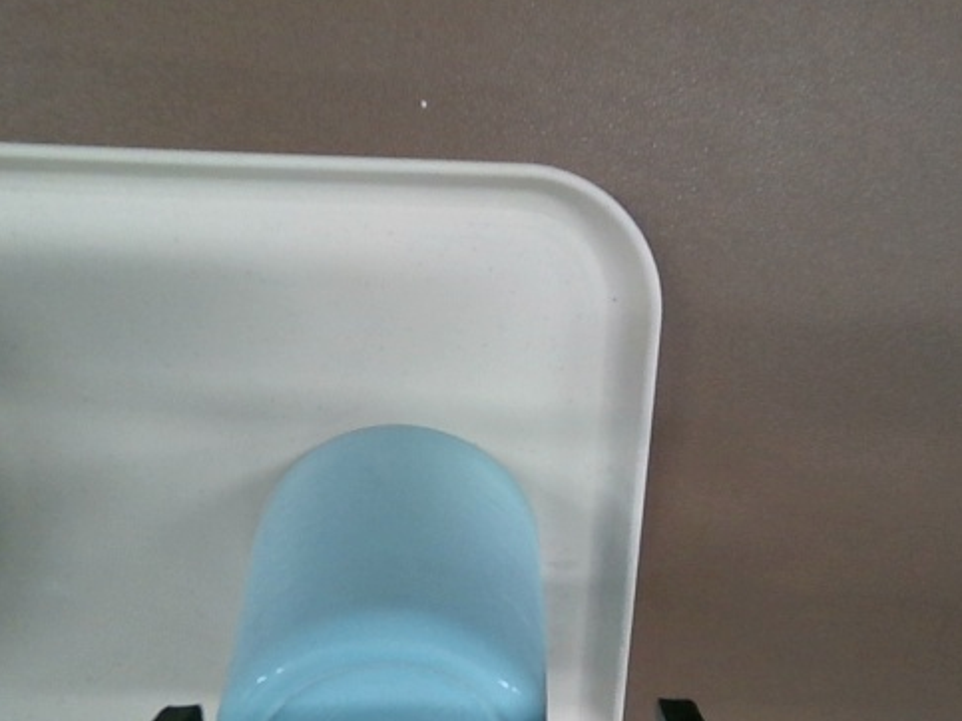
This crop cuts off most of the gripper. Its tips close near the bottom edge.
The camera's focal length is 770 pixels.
- What's the depth to the blue cup?
- Roughly 4.7 inches.
- alignment move for the blue cup?
- Left by 0.2 inches / up by 1.2 inches.
